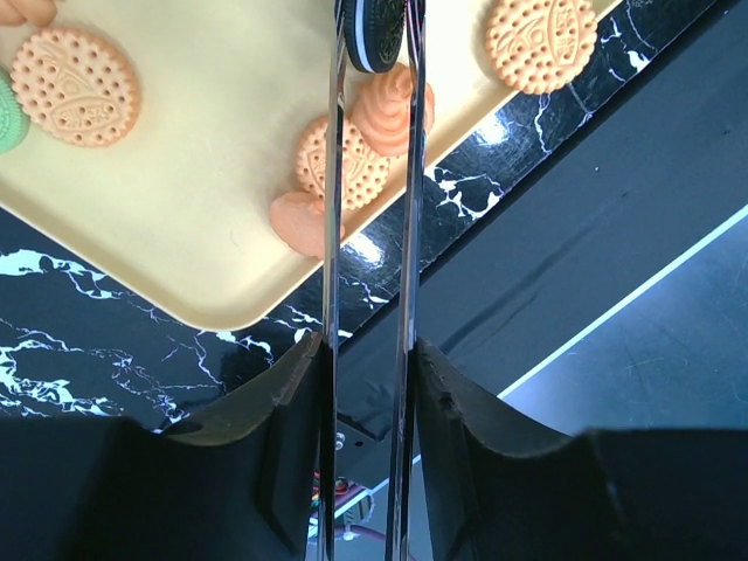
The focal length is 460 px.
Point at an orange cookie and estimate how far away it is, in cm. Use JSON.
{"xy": [76, 87], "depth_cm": 19.2}
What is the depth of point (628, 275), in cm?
30.7
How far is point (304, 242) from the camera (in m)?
0.240
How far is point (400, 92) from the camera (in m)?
0.206
